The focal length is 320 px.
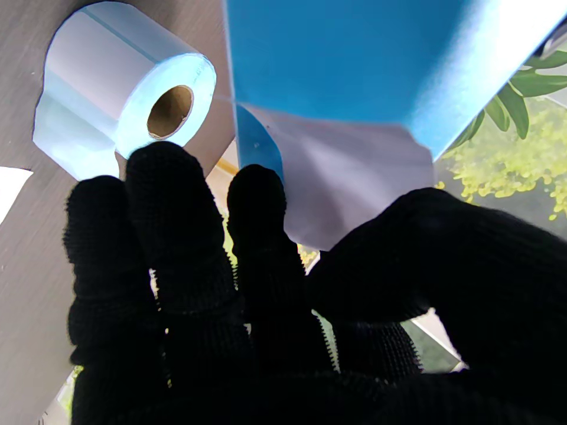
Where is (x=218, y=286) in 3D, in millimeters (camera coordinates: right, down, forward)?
(-17, 20, 86)

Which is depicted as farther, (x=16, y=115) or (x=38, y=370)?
(x=38, y=370)

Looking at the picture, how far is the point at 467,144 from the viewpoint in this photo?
0.380 meters

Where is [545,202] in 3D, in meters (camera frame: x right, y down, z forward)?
(0.285, -0.011, 0.356)

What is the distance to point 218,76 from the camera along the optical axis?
1.151ft

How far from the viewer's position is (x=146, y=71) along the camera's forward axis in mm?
175

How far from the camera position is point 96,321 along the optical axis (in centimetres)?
8.5

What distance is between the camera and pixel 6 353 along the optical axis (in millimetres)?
353

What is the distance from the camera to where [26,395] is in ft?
1.521

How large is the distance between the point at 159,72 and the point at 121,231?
128 millimetres

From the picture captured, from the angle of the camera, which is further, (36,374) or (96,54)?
(36,374)

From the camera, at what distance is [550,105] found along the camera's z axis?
0.358 metres

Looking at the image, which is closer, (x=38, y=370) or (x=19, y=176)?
(x=19, y=176)

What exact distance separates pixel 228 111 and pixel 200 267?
0.369 metres

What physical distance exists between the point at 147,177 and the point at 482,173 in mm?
397

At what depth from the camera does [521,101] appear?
36.6 cm

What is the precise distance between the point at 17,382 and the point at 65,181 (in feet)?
1.104
